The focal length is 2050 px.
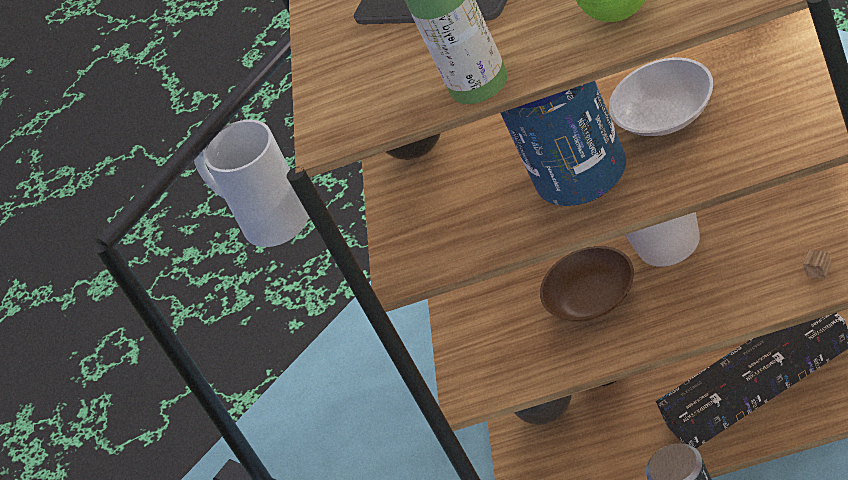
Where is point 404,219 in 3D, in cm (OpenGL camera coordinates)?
(-1.8, 1.9, -188.6)

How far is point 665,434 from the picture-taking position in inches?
80.94

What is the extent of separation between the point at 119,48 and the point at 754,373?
240.1 cm

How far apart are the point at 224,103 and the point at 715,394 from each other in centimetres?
56.1

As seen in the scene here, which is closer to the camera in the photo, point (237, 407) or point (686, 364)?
point (686, 364)

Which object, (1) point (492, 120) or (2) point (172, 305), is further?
(2) point (172, 305)

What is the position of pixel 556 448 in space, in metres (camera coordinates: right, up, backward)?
(0.136, -0.213, -2.096)

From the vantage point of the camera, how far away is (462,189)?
188.5cm

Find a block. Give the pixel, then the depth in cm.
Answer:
(817, 264), 187.5 cm

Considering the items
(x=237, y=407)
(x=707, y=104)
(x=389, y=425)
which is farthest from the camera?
(x=237, y=407)

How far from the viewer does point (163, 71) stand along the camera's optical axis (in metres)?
4.045

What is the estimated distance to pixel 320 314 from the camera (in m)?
3.387

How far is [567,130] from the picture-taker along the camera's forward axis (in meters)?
1.748

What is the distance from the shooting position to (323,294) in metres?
3.418

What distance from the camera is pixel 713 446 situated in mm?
2023

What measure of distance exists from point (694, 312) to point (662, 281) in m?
0.057

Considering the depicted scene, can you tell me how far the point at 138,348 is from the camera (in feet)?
11.467

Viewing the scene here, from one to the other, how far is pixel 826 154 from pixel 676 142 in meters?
0.143
